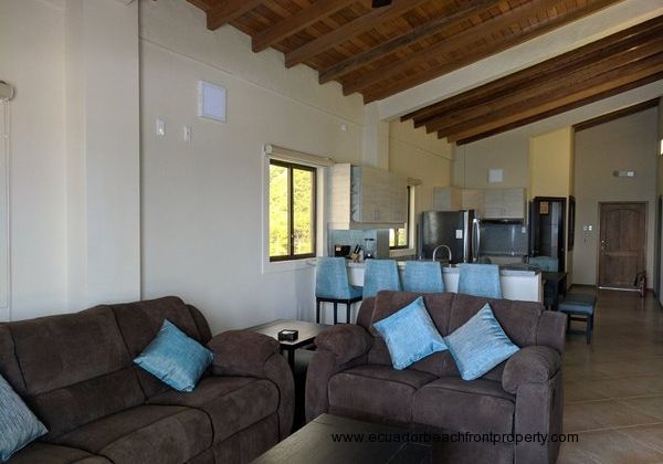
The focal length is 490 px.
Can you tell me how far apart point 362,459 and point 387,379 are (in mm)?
962

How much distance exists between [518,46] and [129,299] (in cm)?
508

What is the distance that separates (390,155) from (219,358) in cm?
495

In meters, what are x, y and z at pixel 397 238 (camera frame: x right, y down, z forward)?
(1.06, 0.10, 7.94)

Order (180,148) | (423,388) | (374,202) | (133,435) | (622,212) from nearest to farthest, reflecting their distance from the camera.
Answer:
(133,435)
(423,388)
(180,148)
(374,202)
(622,212)

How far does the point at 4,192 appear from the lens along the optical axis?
9.18 feet

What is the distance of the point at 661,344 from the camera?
5918mm

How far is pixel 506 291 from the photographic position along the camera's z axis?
183 inches

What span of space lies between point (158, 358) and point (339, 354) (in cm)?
111

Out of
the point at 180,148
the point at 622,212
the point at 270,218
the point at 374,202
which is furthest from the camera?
the point at 622,212

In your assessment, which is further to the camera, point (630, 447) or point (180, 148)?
point (180, 148)

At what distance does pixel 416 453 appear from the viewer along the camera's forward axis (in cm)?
215

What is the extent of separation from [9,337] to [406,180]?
5.53 m

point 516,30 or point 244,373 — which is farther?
point 516,30

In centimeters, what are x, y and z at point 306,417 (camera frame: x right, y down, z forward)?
(-16, 120, 318)

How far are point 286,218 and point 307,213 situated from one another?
1.56ft

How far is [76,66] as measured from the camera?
3035 mm

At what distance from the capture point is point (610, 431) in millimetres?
3395

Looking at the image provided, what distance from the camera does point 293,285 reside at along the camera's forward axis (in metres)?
5.21

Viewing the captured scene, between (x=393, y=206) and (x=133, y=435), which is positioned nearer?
(x=133, y=435)

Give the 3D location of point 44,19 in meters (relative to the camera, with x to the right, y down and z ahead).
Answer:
(-1.74, -1.29, 2.99)

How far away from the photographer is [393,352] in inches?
129

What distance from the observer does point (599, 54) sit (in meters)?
6.53
